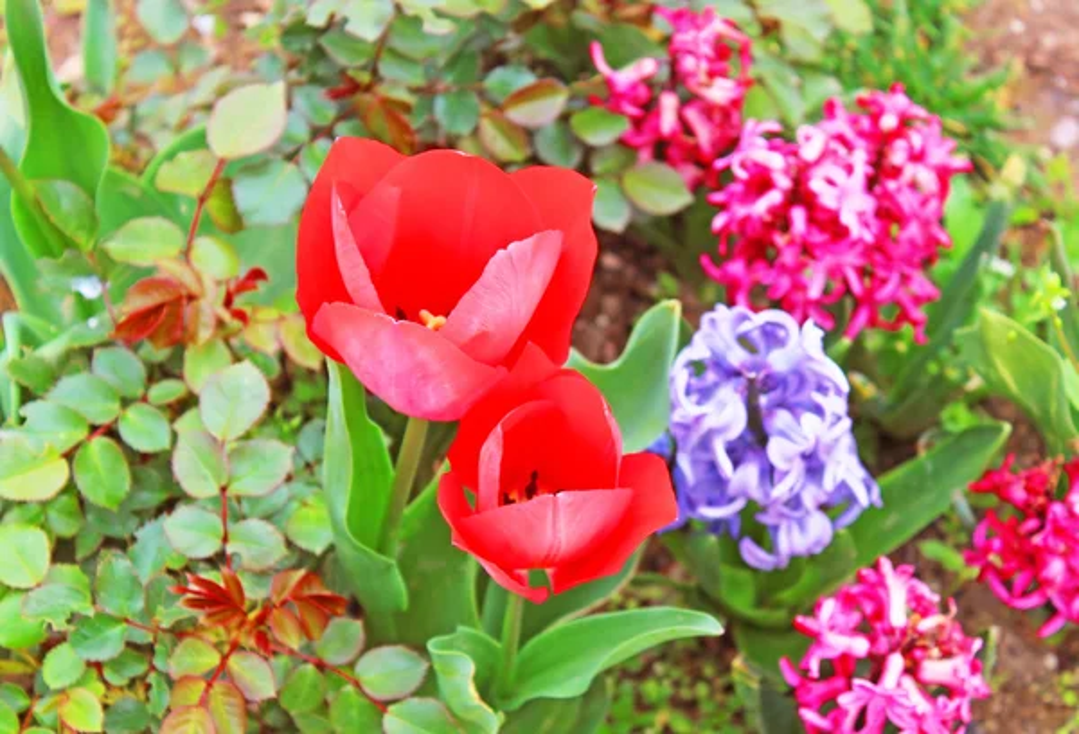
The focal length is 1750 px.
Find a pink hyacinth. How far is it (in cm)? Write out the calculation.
Pixel: (838, 214)
Edge pixels: (713, 277), (954, 152)
Span in pixels = √((954 - 713)² + (277 - 152)²) = 271 px
Actual span ≈ 10.0 cm
Depth = focal length × actual span / span in pixels = 1750 × 10.0 / 271 = 64.6 cm
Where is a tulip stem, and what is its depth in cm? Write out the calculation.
Pixel: (403, 483)
Edge pixels: (387, 556), (418, 418)
Span in pixels = √((418 - 387)² + (556 - 418)²) = 141 px
Actual span ≈ 4.2 cm
Depth = focal length × actual span / span in pixels = 1750 × 4.2 / 141 = 52.1 cm
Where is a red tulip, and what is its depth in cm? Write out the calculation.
Pixel: (441, 268)
Edge pixels: (297, 272), (592, 265)
Span in pixels = √((592 - 297)² + (272 - 265)²) = 295 px
Actual span ≈ 7.6 cm
Depth = focal length × actual span / span in pixels = 1750 × 7.6 / 295 = 45.1 cm
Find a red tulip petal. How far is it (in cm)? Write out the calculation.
Pixel: (319, 225)
Edge pixels: (312, 337), (360, 139)
Span in pixels = √((360 - 312)² + (337 - 139)²) = 204 px
Actual span ≈ 5.2 cm
Depth = focal length × actual span / span in pixels = 1750 × 5.2 / 204 = 44.6 cm
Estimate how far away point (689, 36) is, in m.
0.677
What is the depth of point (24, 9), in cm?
56.7
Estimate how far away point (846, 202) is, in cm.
62.5
